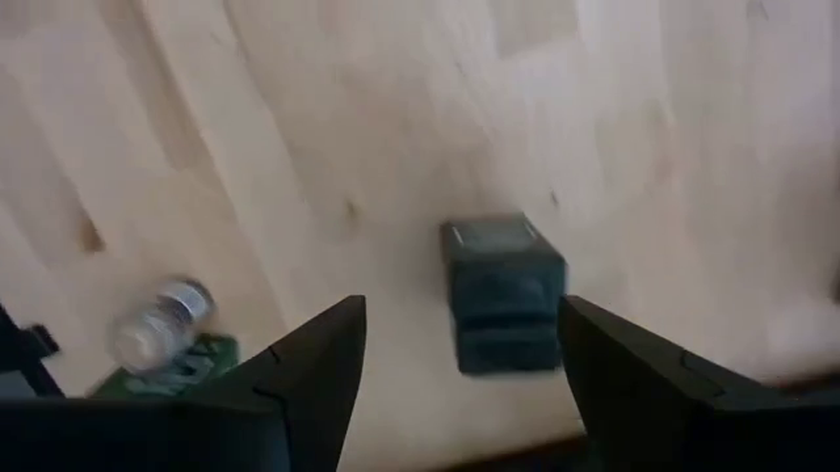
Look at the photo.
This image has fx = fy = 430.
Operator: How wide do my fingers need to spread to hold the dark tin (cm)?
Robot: Something like 6 centimeters.
